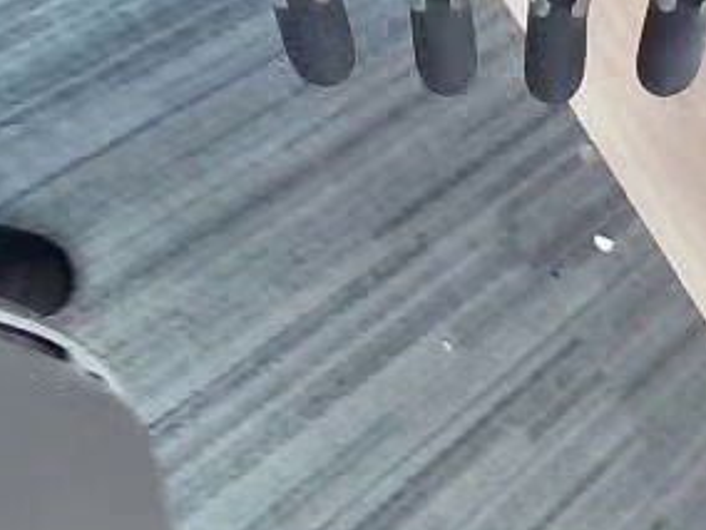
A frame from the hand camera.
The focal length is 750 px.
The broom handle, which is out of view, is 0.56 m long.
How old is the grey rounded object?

I can't tell its age from the photo.

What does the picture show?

A grey, streaked surface with small white specks, a pale wood-coloured area at the right, dark rounded tips along the top and a grey rounded object at the lower left.

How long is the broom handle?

The broom handle is 0.56 m long.

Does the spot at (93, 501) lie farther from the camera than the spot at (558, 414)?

Nope.

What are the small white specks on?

The grey streaked surface.

